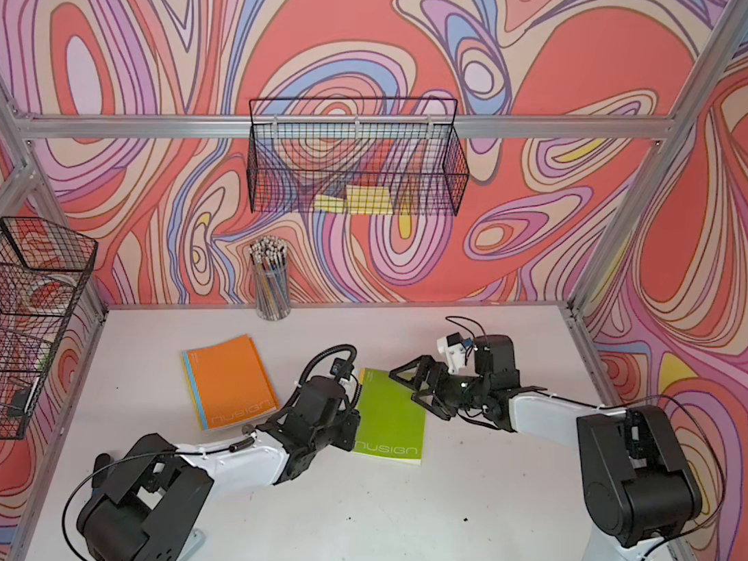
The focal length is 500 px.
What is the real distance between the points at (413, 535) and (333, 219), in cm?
66.1
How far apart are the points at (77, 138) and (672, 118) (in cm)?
108.4
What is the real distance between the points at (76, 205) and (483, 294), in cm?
94.3
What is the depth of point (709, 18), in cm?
79.9
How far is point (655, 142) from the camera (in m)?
0.930
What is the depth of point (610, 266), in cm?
114.1
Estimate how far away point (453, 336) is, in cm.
93.8
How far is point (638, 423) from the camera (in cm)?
56.9
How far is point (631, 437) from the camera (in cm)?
57.1
